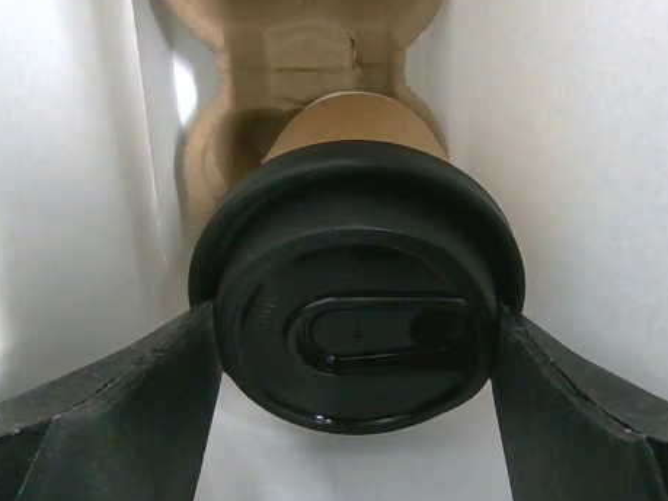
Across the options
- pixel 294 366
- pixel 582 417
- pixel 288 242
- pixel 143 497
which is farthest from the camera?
pixel 294 366

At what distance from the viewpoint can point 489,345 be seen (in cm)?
13.5

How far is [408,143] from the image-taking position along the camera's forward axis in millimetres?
153

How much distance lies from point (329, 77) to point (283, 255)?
9.5 cm

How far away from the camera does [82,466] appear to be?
0.082m

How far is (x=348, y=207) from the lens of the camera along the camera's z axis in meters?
0.125

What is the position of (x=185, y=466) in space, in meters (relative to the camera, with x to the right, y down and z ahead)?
(-0.031, 0.046, 0.123)

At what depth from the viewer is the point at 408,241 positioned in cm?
12.2

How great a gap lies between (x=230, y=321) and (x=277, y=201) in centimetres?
3.0

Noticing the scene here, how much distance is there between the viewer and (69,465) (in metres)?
0.078

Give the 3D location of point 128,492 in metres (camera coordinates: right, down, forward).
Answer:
(-0.034, 0.040, 0.096)

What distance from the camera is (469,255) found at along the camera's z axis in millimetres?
128

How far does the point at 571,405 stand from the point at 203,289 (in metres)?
0.093

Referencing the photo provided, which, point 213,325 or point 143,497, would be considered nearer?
point 143,497

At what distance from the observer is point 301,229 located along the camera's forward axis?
0.405ft

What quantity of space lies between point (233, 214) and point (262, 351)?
0.113 feet

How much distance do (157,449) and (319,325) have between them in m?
0.046

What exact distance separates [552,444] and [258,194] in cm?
8.0

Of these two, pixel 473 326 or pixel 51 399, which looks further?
pixel 473 326

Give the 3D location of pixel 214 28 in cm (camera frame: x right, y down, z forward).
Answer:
(-3.9, -7.2, 18.8)

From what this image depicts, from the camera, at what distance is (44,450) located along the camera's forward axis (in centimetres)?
7.3

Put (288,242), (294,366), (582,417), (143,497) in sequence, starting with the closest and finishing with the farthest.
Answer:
(582,417), (143,497), (288,242), (294,366)

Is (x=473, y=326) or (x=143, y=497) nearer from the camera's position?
(x=143, y=497)
